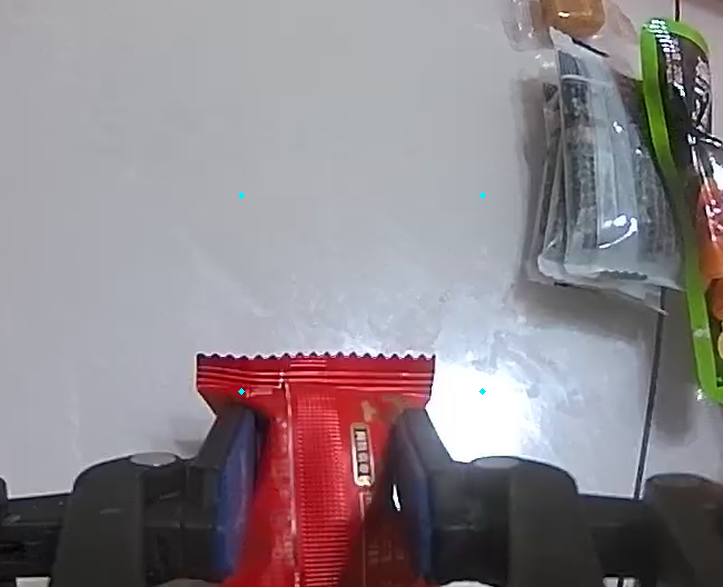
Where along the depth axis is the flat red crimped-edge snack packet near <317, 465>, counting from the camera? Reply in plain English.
Approximately 6.0 inches.
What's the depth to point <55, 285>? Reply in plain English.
It's about 8.4 inches away.
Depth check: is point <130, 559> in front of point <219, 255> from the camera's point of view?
Yes.
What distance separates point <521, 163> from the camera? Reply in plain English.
The camera is 10.1 inches from point <521, 163>.
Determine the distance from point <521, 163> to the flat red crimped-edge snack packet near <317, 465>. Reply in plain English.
5.5 inches or so.
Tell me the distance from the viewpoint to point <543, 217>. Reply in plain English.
That's 9.5 inches.
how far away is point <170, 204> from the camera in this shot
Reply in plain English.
Roughly 9.0 inches.
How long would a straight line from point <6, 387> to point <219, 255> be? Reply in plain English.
Roughly 2.7 inches.
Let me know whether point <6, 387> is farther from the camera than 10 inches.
No.
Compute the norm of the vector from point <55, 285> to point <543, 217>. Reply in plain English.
~5.5 inches
